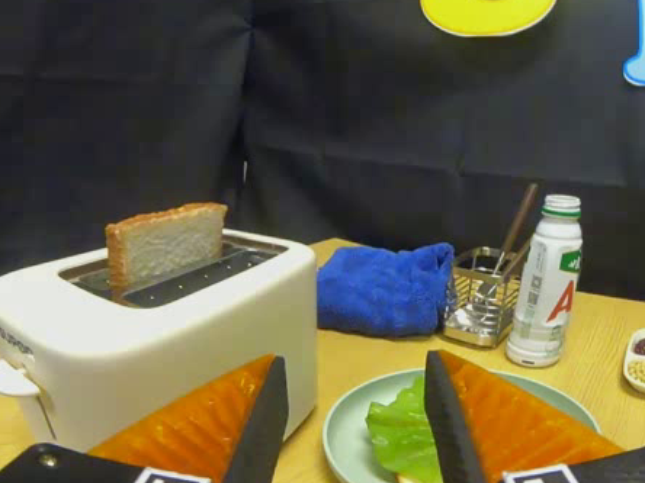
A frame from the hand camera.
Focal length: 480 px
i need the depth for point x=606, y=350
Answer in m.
0.46 meters.
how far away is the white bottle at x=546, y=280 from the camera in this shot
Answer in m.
0.42 meters.
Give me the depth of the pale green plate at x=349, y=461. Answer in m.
0.29 meters.
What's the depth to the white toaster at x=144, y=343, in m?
0.19 meters.
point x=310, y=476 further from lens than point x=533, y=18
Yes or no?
No.
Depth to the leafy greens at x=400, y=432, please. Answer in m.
0.31 meters.
